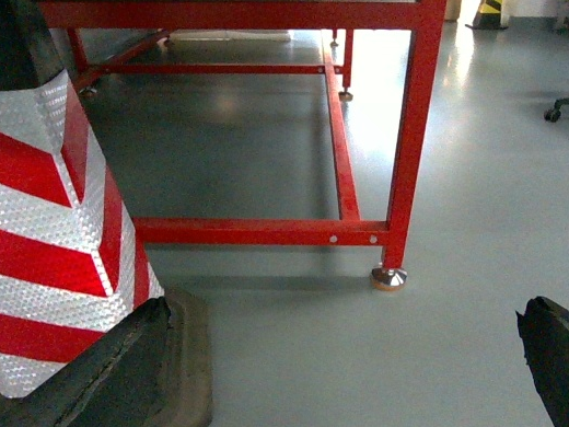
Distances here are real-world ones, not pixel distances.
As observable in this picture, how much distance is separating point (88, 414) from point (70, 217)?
1.632ft

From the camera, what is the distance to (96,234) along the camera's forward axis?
550 mm

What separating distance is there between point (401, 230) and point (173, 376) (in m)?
0.50

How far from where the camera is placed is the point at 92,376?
0.07 m

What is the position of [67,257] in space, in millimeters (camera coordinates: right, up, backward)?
(-259, -53, -535)

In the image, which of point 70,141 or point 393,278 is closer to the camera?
point 70,141

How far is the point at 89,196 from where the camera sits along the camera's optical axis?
54.8cm

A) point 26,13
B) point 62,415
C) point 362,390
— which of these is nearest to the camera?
point 62,415

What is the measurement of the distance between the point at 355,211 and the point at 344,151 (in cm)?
30.1

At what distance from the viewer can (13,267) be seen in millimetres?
537

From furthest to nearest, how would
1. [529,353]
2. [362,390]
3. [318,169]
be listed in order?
[318,169] → [362,390] → [529,353]

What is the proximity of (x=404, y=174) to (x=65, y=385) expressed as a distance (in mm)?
785

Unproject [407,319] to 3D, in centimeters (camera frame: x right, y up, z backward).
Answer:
(24.8, -21.3, -87.8)

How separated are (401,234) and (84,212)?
1.947 ft

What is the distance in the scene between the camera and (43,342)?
23.48 inches

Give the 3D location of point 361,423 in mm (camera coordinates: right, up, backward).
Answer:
(122, -331, -690)

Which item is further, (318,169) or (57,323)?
(318,169)

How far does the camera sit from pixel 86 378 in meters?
0.07

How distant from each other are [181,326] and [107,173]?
13.38 inches

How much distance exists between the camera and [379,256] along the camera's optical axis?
1046 millimetres

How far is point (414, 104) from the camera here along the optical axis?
73.3 centimetres

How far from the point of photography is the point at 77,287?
1.814 ft
